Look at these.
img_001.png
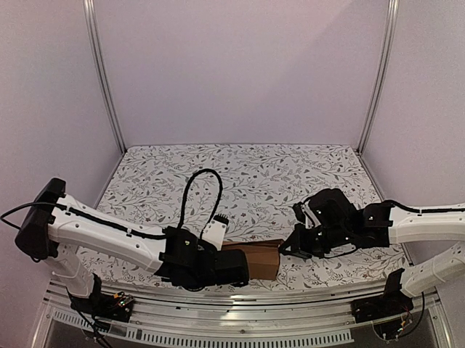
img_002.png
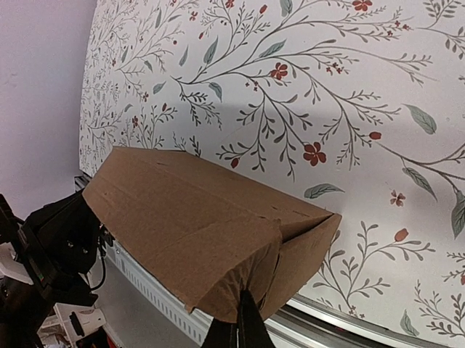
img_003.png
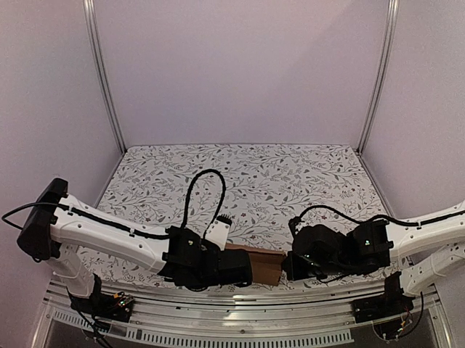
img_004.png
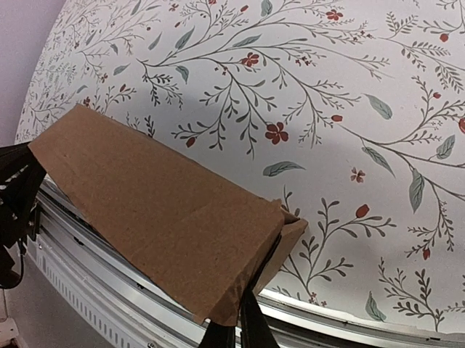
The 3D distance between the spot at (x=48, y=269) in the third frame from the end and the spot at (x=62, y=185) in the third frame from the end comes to 57.2 cm.
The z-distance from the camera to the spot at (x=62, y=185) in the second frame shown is 59.4 cm.
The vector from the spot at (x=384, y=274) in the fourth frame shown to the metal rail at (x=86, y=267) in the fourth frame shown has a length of 33.4 cm.
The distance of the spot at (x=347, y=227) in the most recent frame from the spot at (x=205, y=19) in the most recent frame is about 24.3 cm.
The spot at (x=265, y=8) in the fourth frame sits 20.4 cm from the camera.
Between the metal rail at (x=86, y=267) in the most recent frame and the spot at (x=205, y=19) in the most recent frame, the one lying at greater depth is the metal rail at (x=86, y=267) in the most recent frame.
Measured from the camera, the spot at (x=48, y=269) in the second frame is 14.4 cm away.
